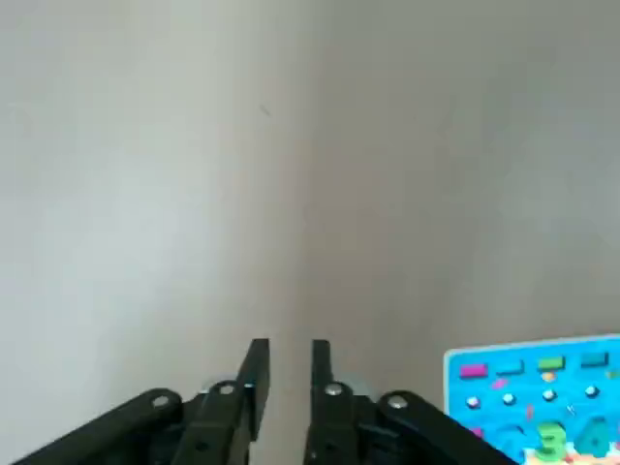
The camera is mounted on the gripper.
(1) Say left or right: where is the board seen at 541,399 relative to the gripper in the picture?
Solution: right
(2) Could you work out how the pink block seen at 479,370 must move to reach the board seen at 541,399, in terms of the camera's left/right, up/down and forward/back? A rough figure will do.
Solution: 0.06 metres to the right / 0.03 metres down / 0.01 metres forward
